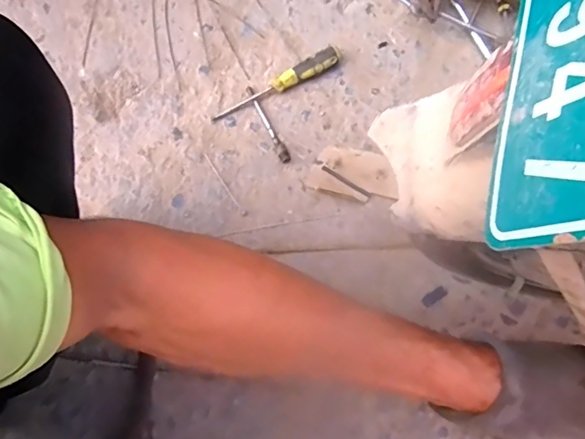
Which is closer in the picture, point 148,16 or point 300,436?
point 300,436

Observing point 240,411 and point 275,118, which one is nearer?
point 240,411

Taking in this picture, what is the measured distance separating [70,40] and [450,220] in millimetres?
669

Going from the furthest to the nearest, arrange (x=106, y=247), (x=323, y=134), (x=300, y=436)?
(x=323, y=134)
(x=300, y=436)
(x=106, y=247)

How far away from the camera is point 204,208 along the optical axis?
2.179 feet

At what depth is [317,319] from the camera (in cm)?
30.8

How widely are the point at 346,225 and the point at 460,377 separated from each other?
1.177ft

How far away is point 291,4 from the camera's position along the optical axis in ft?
2.424

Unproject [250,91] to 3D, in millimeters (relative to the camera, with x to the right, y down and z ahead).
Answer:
(-60, -182, 703)

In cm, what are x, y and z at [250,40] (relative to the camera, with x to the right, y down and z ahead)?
(-6.2, -26.2, 72.3)

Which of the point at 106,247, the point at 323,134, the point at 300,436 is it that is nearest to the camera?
the point at 106,247

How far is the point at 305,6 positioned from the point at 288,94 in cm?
15.0

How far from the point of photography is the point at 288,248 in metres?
0.648

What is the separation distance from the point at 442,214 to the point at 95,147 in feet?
1.822

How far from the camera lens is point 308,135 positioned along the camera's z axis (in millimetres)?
689

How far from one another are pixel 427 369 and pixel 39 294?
8.91 inches

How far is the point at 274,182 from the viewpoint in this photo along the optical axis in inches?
26.37

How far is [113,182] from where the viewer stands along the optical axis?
67.2 centimetres

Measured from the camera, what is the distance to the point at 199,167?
67.6cm

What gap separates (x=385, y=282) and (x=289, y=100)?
0.285 metres

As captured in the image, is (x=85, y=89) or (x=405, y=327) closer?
(x=405, y=327)

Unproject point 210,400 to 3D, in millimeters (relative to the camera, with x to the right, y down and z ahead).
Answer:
(-99, 221, 601)

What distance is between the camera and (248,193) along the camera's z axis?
667 mm
